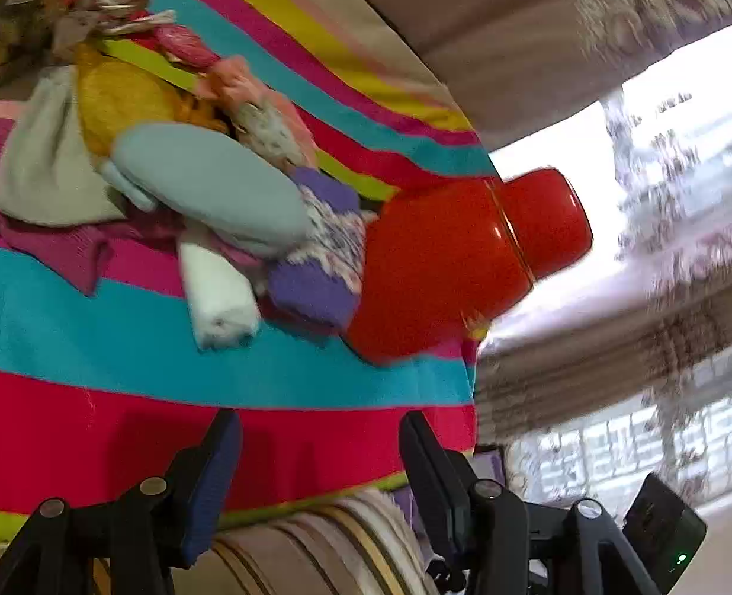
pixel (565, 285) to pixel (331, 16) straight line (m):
1.21
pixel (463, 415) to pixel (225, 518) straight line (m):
0.38
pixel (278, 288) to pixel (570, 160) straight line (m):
0.95
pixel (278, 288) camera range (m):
0.22
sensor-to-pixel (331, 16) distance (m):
0.42
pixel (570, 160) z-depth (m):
0.84
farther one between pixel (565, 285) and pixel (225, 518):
pixel (565, 285)
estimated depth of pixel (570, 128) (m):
0.75
